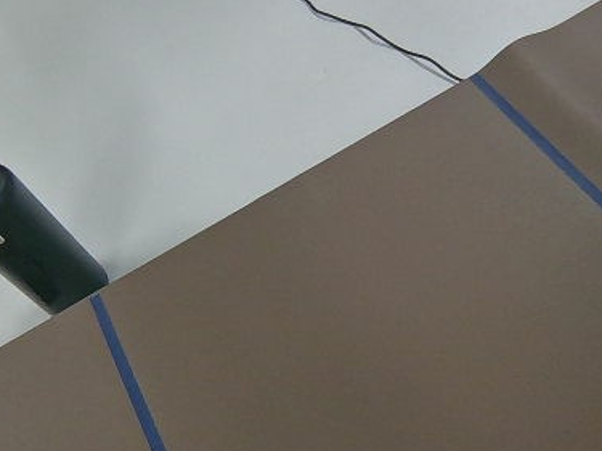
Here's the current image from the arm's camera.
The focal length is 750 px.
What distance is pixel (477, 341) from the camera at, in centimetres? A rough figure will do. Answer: 55 centimetres
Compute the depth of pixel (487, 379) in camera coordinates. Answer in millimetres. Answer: 534 millimetres
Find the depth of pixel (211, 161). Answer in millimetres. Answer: 865 millimetres
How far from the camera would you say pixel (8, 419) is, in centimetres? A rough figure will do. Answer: 62 centimetres
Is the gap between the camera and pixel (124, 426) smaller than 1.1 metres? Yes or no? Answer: yes
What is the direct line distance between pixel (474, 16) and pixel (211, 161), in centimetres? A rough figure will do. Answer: 36 centimetres
